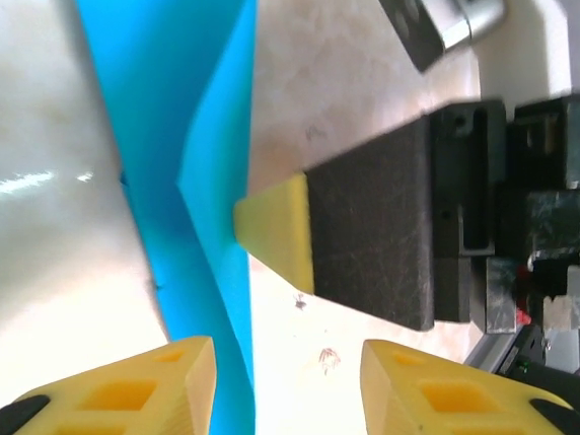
Q: Please report the distance between the lens and pixel (419, 21).
A: I'd estimate 0.133 meters.
Q: Pixel (123, 79) is how far from the camera?
A: That's 0.125 meters.
Q: What's the additional depth of pixel (438, 329) compared with pixel (335, 198)?
A: Close to 0.190 meters.
Q: Pixel (70, 316) is less than 0.08 meters from camera, true? Yes or no?
A: No
Q: When you look at this photo, can you tell me which of the two, pixel (241, 31) or pixel (348, 60), is positioned farther away from the camera that took it?
A: Pixel (348, 60) lies farther out.
Q: What's the spatial distance between pixel (335, 198) and pixel (241, 31)?
A: The distance is about 0.079 meters.
